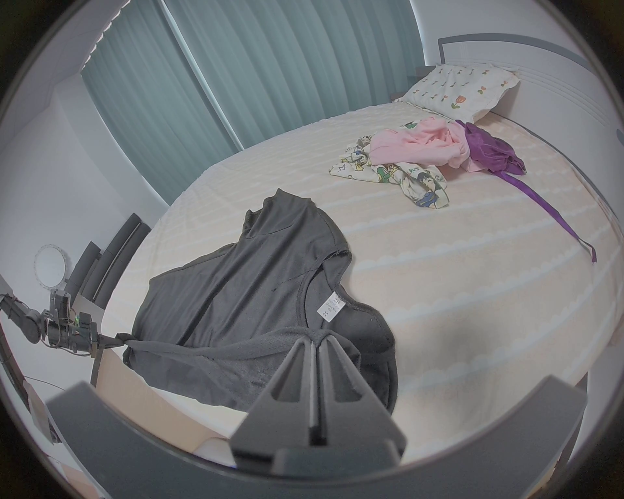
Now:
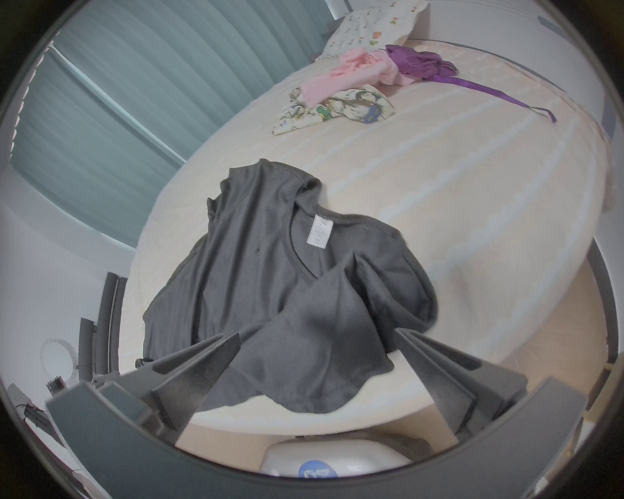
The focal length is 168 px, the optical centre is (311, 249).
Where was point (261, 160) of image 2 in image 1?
[309, 200]
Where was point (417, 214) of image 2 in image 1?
[418, 328]
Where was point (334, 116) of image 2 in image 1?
[391, 182]
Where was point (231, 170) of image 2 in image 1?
[279, 190]
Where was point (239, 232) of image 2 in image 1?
[264, 264]
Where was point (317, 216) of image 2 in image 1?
[334, 293]
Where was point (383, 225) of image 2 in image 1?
[385, 326]
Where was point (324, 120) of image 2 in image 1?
[380, 181]
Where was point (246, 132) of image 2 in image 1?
[307, 154]
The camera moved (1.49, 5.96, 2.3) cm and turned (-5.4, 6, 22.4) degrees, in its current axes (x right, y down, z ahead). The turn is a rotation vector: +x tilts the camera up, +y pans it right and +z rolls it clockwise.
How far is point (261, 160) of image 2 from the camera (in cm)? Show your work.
In image 1: (309, 200)
Lens distortion: too large to triangulate
Depth ≈ 28.4 cm
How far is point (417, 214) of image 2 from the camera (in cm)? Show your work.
In image 1: (418, 328)
Lens distortion: too large to triangulate
Depth ≈ 15.5 cm
